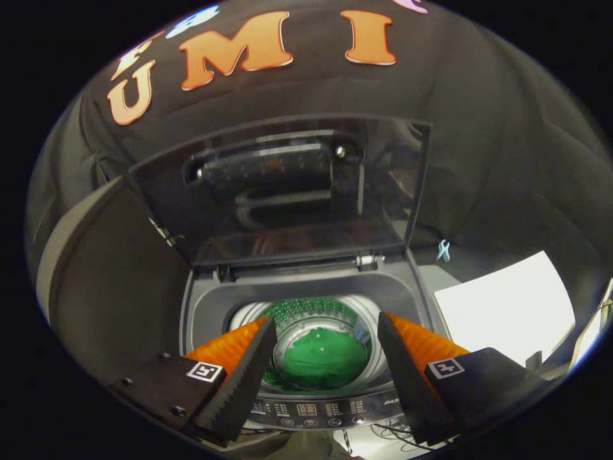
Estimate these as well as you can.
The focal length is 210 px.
- I'm trying to tell which is farther from the camera, the surface at (442, 264) or the surface at (285, 139). Answer in a sentence.
- The surface at (442, 264) is further.
- The surface at (332, 218) is how far from the camera, in cm? No need to be exact. Tell me briefly.
- Looks like 27 cm.
- Please tell me the depth of the surface at (394, 258) as seen from the camera. Answer in cm. No need to be exact. Tell me briefly.
- About 31 cm from the camera.
